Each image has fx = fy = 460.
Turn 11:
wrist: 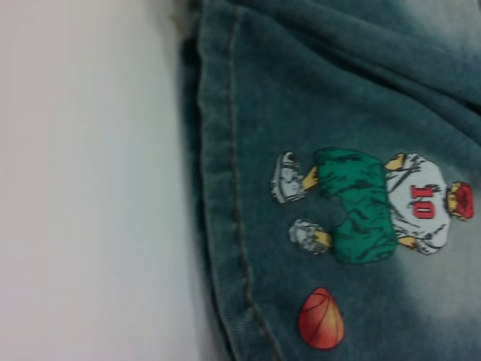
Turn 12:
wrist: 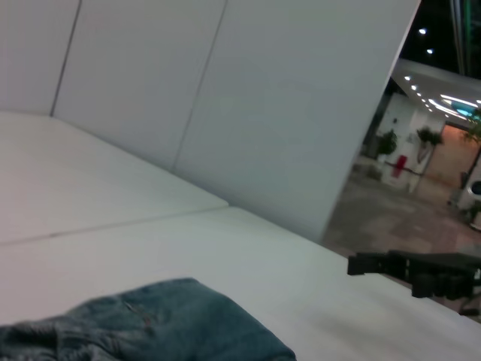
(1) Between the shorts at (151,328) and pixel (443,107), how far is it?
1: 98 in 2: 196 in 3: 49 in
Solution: 2
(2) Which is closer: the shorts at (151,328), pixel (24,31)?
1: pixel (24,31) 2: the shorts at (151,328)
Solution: 2
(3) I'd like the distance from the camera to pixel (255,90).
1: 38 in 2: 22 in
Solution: 1
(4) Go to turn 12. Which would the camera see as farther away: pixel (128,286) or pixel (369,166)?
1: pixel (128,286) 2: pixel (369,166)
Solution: 2
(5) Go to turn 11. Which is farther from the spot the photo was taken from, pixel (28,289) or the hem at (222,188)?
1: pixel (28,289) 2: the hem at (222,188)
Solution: 2
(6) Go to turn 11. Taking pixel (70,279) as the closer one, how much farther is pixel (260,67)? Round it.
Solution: 2 in
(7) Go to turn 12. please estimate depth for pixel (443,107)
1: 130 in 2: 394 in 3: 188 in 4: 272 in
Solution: 3
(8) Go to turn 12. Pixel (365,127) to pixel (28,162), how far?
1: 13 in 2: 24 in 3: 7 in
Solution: 2
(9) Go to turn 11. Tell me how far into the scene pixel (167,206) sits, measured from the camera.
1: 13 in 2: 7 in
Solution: 2
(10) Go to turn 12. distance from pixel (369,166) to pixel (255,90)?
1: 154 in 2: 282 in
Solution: 1
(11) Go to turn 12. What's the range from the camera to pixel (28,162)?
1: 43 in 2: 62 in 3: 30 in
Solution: 3
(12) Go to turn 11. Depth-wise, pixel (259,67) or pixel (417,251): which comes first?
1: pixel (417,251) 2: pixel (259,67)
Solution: 2
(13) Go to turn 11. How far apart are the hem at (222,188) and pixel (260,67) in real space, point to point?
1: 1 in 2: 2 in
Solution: 2
